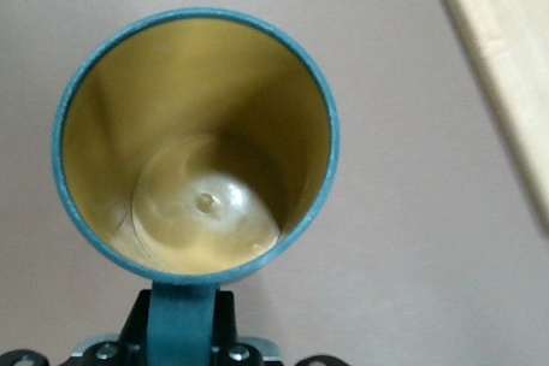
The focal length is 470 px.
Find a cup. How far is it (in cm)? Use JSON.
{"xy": [195, 130], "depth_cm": 22.4}
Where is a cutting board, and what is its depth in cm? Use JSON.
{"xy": [527, 22], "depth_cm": 33.0}
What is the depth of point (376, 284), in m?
0.325
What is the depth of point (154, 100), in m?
0.185
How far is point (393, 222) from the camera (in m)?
0.329
